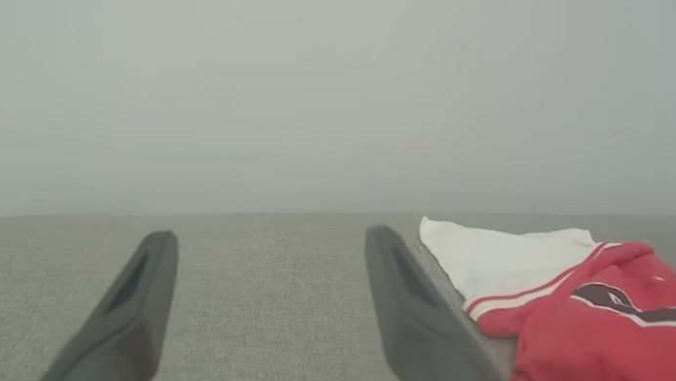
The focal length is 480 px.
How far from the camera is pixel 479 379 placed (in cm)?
6.9

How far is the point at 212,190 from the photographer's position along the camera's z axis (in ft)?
1.96

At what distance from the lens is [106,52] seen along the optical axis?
20.07 inches

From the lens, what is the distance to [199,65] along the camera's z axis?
0.53 metres

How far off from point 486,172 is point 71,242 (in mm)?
497

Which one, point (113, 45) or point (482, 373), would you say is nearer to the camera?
point (482, 373)

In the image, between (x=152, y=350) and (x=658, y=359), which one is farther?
(x=658, y=359)

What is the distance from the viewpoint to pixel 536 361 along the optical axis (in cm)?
21.3

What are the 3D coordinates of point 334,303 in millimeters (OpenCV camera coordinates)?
(-3, 77, 323)

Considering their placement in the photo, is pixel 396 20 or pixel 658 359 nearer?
pixel 658 359

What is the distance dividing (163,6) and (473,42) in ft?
1.14

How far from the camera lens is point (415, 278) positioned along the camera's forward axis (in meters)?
0.09

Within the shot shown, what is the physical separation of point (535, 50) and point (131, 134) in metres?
0.49

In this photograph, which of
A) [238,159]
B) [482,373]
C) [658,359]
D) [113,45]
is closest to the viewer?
[482,373]

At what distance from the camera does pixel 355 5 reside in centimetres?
52.9

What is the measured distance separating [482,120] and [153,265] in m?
0.57

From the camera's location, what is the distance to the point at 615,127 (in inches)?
25.40

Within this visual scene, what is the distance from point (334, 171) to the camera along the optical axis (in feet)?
2.00

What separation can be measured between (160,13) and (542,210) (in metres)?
0.55

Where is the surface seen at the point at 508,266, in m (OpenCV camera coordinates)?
(0.132, 0.060, 0.382)

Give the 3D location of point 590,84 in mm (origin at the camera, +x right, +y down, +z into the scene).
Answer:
(307, -130, 613)

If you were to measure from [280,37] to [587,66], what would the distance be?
1.215ft

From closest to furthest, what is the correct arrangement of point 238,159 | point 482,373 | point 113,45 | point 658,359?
1. point 482,373
2. point 658,359
3. point 113,45
4. point 238,159
